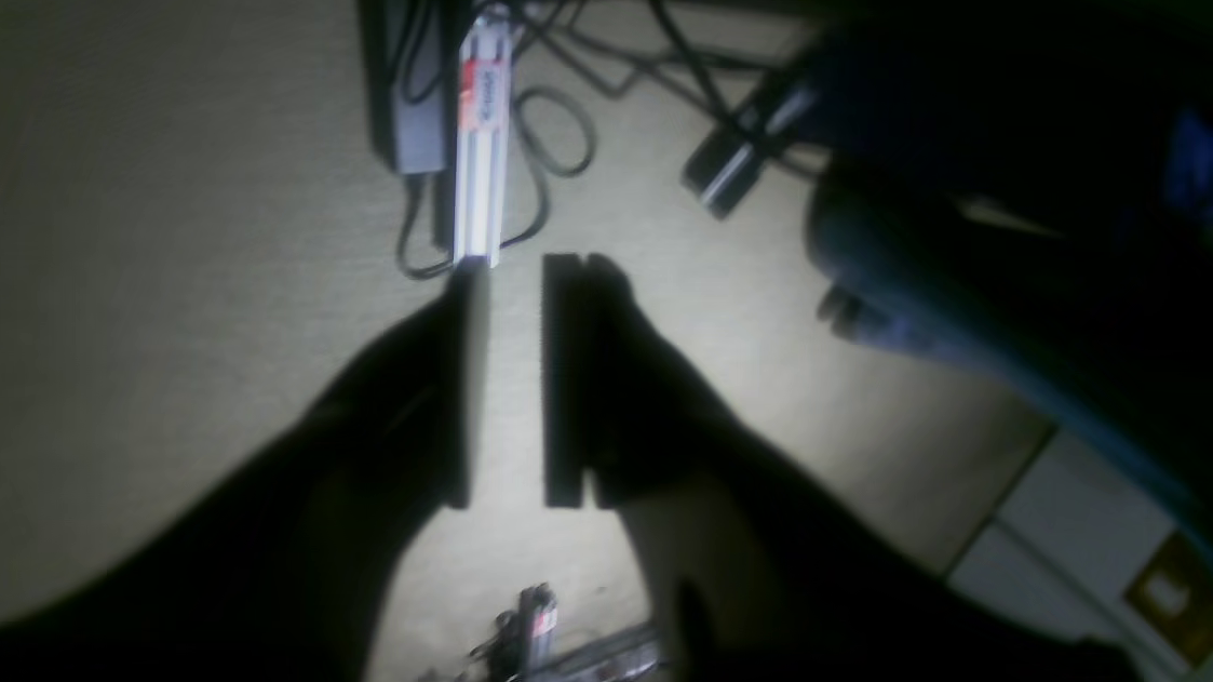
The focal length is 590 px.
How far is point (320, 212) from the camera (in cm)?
69.6
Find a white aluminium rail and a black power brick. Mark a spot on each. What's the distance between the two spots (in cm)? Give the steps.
White aluminium rail: at (483, 162), depth ≈ 70.3 cm
Black power brick: at (408, 69), depth ≈ 62.8 cm
Difference in the image plane ≈ 10.8 cm
Depth difference = 70.3 - 62.8 = 7.5 cm
Straight-line distance = sqrt(difference in the image plane^2 + depth difference^2) = sqrt(10.8^2 + 7.5^2) = 13.1 cm
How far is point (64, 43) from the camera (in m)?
0.538
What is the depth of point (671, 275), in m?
0.945
